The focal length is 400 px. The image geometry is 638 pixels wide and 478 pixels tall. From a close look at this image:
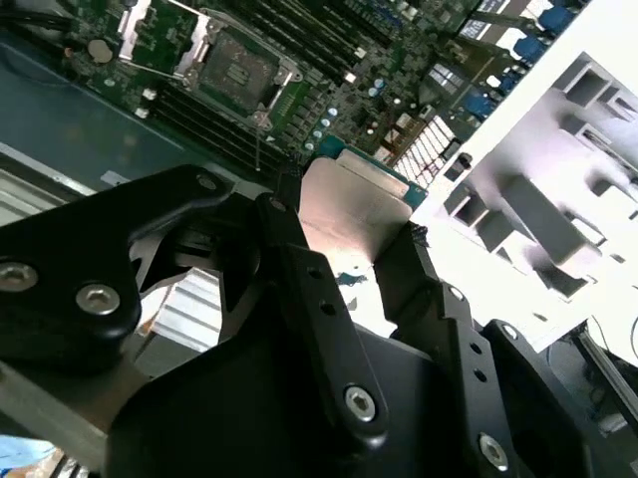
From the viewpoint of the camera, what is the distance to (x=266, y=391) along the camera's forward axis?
66 mm

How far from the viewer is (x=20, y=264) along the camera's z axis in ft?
0.202

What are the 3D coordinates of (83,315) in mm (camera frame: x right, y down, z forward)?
(-35, 12, 59)

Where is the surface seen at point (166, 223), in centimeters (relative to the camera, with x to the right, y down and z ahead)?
(-3.4, -0.3, 8.8)

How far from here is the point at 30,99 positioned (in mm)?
324

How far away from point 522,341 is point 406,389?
5.1 cm

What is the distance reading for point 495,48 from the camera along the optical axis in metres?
0.254

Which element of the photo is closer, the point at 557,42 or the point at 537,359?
the point at 537,359

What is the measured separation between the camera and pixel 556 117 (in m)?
0.389

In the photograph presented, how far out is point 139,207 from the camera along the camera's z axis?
0.279 feet

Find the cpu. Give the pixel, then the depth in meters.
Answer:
[354,204], 0.148 meters

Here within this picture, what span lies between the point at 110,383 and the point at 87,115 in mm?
360

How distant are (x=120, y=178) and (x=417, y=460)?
1.009 ft

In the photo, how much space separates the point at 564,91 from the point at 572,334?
3.750 feet

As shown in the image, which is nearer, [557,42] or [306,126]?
[557,42]

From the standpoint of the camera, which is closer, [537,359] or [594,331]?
[537,359]

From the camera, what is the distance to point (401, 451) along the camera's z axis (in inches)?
2.54

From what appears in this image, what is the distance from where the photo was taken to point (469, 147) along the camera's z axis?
0.242 metres
